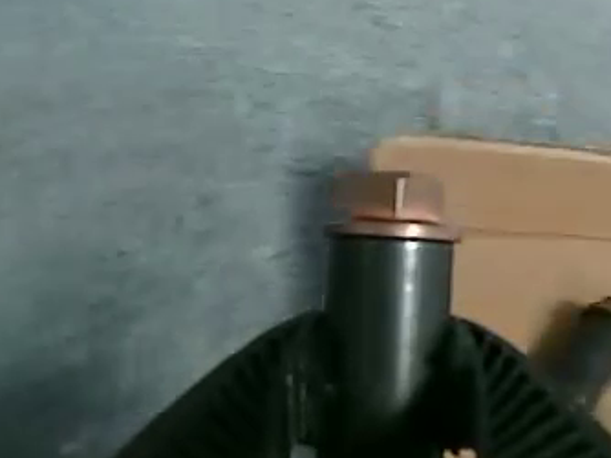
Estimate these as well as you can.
> Straight-line distance, the sleeved bolt at (388, 290) to point (156, 316) in m?
Straight line: 0.146 meters.
> The sleeved bolt at (388, 290): less than 0.2 meters from camera? Return a boolean.
true
> Which object lies further away from the lens, point (363, 281) or point (469, 206)?
It's point (469, 206).
> the depth at point (289, 262) in m?
Maybe 0.269 meters.
> What is the distance between the camera and point (156, 316) in m?
That's 0.250 meters.
> How far is point (284, 270) from where the picture was taken in m?
It's 0.267 meters away.
> How much greater is the camera distance to point (573, 48) than to point (566, 365) in m?
Close to 0.138 meters.
